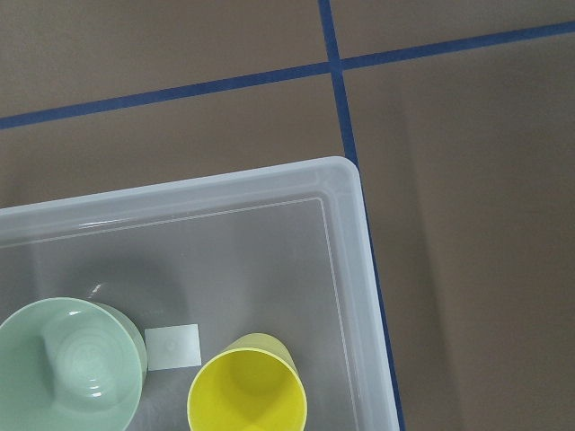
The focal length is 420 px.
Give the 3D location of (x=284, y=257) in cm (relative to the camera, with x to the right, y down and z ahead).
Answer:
(-0.3, 3.4, 35.6)

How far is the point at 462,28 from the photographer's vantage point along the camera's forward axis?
0.364m

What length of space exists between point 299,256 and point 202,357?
11.9cm

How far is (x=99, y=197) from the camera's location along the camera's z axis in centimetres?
25.6

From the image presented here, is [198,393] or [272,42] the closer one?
[198,393]

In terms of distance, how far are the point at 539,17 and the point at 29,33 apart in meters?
0.448

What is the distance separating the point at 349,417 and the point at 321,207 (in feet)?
0.585

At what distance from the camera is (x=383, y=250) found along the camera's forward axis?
0.357m

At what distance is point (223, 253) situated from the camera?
0.357 meters

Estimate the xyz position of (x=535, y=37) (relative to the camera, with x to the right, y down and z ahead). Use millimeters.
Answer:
(217, -158, 363)

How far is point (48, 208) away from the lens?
0.850 ft

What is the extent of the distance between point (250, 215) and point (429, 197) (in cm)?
15.5

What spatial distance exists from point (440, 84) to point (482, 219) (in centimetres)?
12.2

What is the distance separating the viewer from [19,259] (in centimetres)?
35.7

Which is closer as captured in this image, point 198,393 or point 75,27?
point 198,393

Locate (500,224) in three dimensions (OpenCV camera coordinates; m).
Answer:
(0.183, 0.005, 0.359)

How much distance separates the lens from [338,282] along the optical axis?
0.355 metres

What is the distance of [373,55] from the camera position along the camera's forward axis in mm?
364

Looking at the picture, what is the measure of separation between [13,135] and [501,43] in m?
0.433

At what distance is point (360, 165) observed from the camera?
1.183 feet

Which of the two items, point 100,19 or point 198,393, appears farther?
point 100,19
